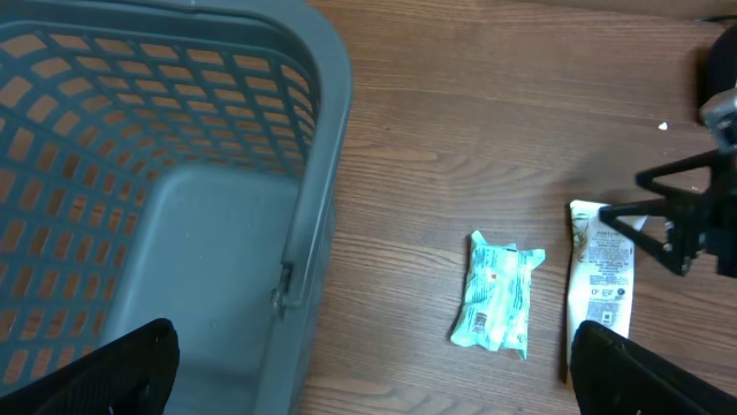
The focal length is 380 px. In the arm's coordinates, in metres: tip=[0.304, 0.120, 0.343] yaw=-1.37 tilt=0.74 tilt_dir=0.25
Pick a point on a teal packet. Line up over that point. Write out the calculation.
Teal packet: pixel (492, 323)
Spot straight below the gripper: (381, 321)
Gap right in the picture ≈ 0.119 m
Gap up in the picture ≈ 0.000 m
Picture right, in the arm's axes = (cos(yaw), sin(yaw)) = (cos(-1.37), sin(-1.37)) = (0.199, -0.980)
Picture up, in the arm's axes = (-sin(yaw), cos(yaw)) = (0.980, 0.199)
Move = gap right * picture right + gap up * picture up = 0.119 * (0.199, -0.980) + 0.000 * (0.980, 0.199) = (0.024, -0.117) m
Goal = tip + move = (0.304, 0.120) + (0.024, -0.117) = (0.328, 0.003) m
Distance to move = sqrt(0.024^2 + (-0.117)^2) = 0.119 m
Lined up to begin with (within 0.02 m)? 0.119 >= 0.02, so no
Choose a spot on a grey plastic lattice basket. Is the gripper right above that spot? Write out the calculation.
Grey plastic lattice basket: pixel (175, 102)
Spot straight below the gripper: (381, 321)
Gap right in the picture ≈ -0.180 m
Gap up in the picture ≈ 0.186 m
Picture right, in the arm's axes = (cos(yaw), sin(yaw)) = (cos(-1.37), sin(-1.37)) = (0.199, -0.980)
Picture up, in the arm's axes = (-sin(yaw), cos(yaw)) = (0.980, 0.199)
Move = gap right * picture right + gap up * picture up = -0.180 * (0.199, -0.980) + 0.186 * (0.980, 0.199) = (0.146, 0.213) m
Goal = tip + move = (0.304, 0.120) + (0.146, 0.213) = (0.450, 0.333) m
Distance to move = sqrt(0.146^2 + 0.213^2) = 0.258 m
Lined up (within 0.02 m)? 0.258 >= 0.02, so no
